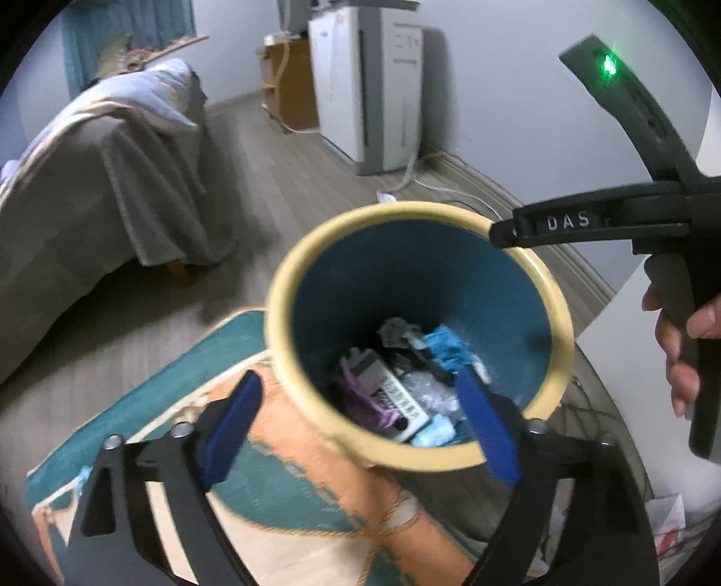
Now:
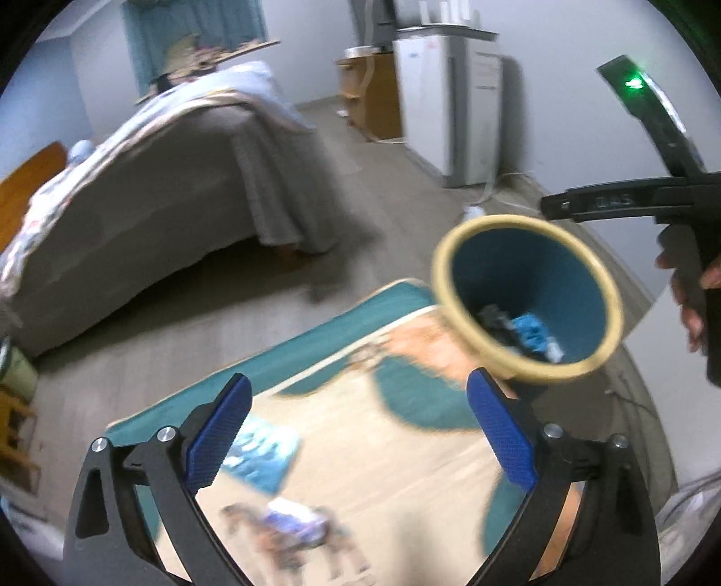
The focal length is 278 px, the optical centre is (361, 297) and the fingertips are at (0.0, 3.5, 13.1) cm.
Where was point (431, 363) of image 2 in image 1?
[264, 434]
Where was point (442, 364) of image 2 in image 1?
[278, 437]
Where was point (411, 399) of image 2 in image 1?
[237, 483]
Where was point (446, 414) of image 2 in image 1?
[282, 507]
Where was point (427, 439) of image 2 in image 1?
[260, 535]
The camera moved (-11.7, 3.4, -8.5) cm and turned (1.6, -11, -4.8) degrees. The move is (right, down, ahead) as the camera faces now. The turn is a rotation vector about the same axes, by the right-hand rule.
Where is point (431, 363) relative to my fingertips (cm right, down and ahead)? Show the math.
Match in image 1: (264, 434)
Lens distortion: too large to triangulate
Depth by eye ≈ 26.8 cm
Right of the camera ≈ 7.1 cm
Down from the camera ≈ 6.6 cm
Offset = (right, down, depth) − fingertips = (7.1, 6.6, 26.8) − (0.0, 3.5, 13.1) = (7.1, 3.1, 13.7) cm
Between the fingers? no
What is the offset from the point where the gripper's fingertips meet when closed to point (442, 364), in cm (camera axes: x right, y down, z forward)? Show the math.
Match in image 1: (278, 437)
Lens distortion: too large to triangulate
Depth by eye ≈ 26.5 cm
Right of the camera ≈ 8.2 cm
Down from the camera ≈ 6.7 cm
Offset = (right, down, depth) − fingertips = (8.2, 6.7, 26.5) − (0.0, 3.5, 13.1) = (8.2, 3.2, 13.4) cm
Between the fingers? no
